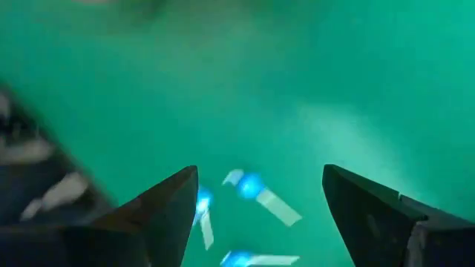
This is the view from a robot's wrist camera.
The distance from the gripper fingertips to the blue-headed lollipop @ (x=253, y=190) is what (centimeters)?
18.4 centimeters.
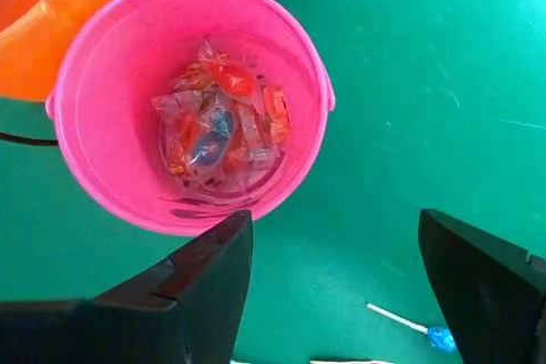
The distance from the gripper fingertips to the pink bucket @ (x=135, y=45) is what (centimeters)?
19.4 centimeters.
